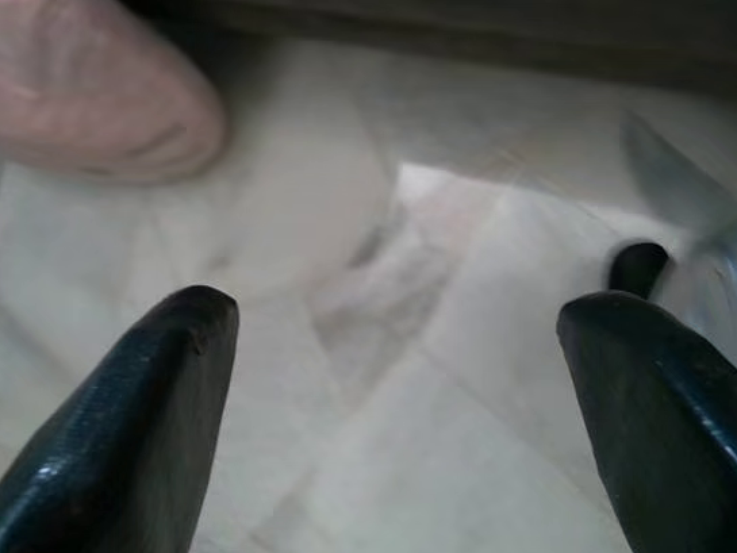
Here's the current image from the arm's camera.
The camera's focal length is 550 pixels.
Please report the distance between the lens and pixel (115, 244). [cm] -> 77.7 cm
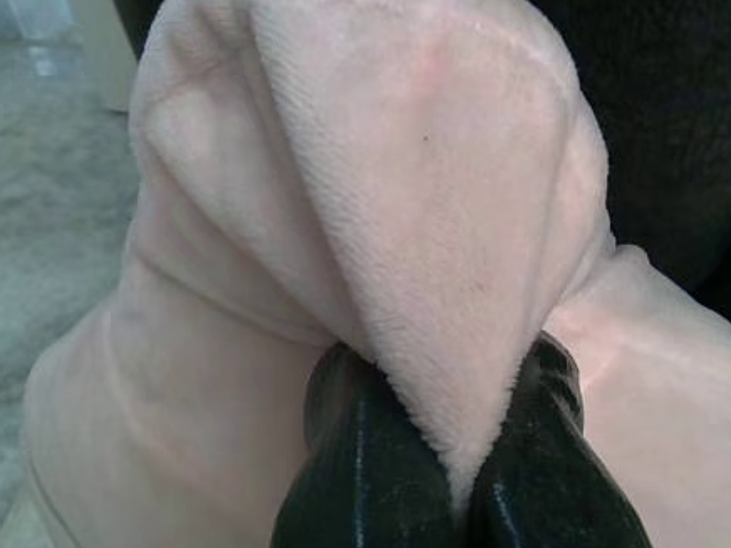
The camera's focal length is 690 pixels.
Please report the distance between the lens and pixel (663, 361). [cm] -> 12.4 cm
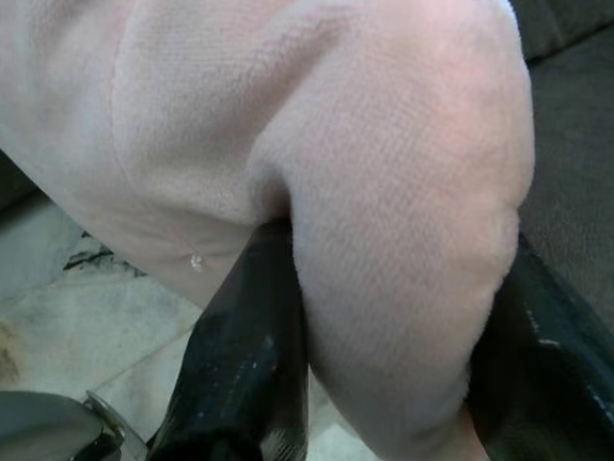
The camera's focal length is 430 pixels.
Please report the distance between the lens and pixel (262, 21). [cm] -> 6.6 cm
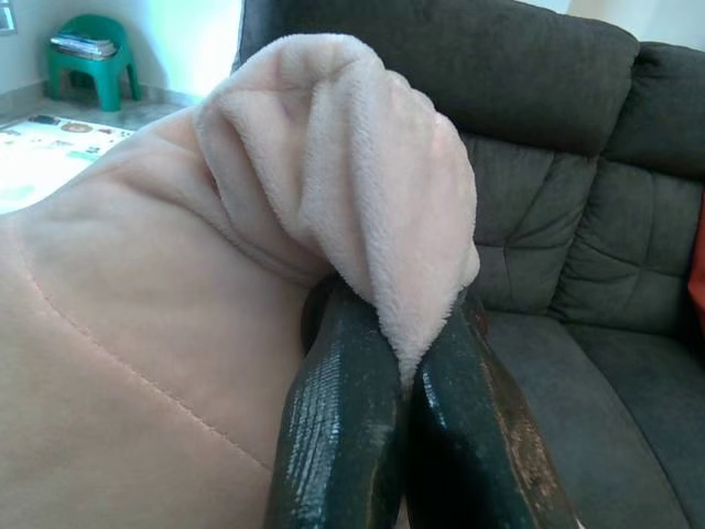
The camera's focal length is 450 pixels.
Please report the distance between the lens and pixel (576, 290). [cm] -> 89.0 cm
